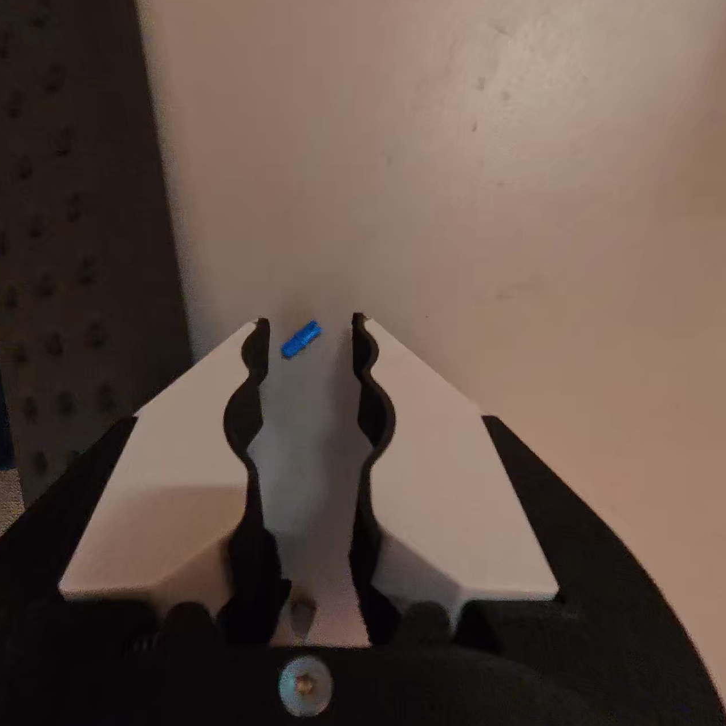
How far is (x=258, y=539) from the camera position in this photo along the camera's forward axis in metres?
0.08

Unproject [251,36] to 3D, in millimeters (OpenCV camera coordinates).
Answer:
(-40, -113, 157)

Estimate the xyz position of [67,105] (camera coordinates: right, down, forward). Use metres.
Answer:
(-0.098, -0.084, 0.140)

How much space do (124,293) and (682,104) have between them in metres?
0.19

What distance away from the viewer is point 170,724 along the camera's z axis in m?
0.04

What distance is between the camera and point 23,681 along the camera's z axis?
0.157 feet

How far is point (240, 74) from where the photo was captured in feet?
0.52

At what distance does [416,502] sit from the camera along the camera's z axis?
77mm

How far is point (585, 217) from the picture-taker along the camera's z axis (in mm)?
160

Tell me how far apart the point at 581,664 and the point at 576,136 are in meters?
0.15

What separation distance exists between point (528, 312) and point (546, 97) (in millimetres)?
68

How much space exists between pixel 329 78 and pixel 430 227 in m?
0.06

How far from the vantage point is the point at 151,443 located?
82mm

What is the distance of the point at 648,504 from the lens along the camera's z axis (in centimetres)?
16.8

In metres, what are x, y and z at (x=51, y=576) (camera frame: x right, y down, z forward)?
(-0.044, 0.030, 0.059)

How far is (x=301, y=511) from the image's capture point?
0.17 meters
